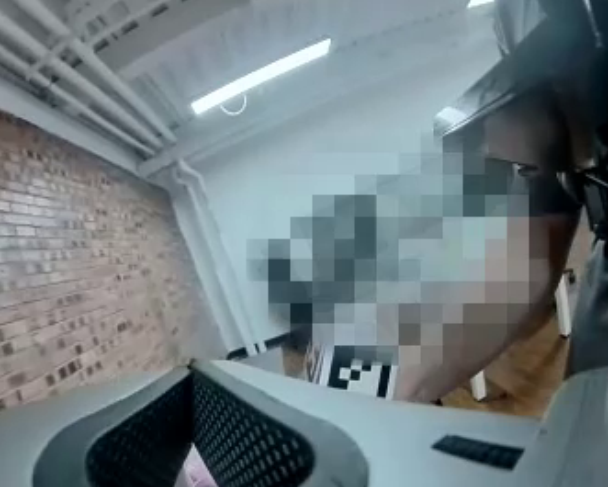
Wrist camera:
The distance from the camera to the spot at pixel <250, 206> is 329 centimeters.
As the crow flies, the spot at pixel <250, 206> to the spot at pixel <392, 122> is 214 centimeters.
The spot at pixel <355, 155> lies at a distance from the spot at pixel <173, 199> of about 235 centimeters.
